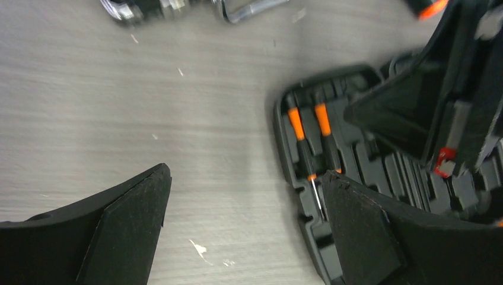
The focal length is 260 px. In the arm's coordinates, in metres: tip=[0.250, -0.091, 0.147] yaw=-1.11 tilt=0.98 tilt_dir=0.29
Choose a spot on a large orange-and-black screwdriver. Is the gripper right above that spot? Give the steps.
Large orange-and-black screwdriver: at (294, 115)
Spot straight below the gripper: (216, 169)
Offset right in the picture ≈ 0.078 m
Offset up in the picture ≈ 0.058 m
Picture right, in the arm's axes = (cos(yaw), sin(yaw)) = (cos(-1.11), sin(-1.11)) = (0.445, -0.896)
Picture up, in the arm's axes = (-sin(yaw), cos(yaw)) = (0.896, 0.445)
Move = offset right × picture right + offset up × picture up = 0.078 × (0.445, -0.896) + 0.058 × (0.896, 0.445) = (0.087, -0.044) m
Target = tip + move = (0.250, -0.091) + (0.087, -0.044) = (0.337, -0.135) m
Distance to move = √(0.087² + (-0.044)²) = 0.097 m
Lined up (within 0.02 m)? 0.097 ≥ 0.02, so no
